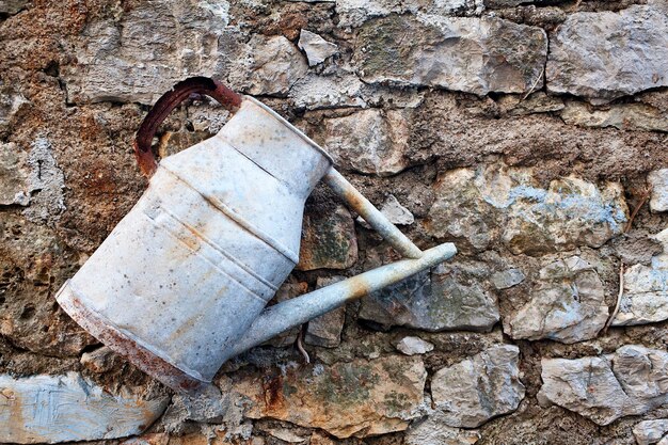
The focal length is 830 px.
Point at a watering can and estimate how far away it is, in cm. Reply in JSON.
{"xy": [219, 247], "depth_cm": 88.8}
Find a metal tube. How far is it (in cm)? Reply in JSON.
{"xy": [336, 296], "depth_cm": 98.6}
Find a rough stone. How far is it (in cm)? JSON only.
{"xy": [525, 209], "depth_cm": 109.9}
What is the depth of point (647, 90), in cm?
110.5
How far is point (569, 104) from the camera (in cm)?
110.7
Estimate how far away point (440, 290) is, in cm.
108.4
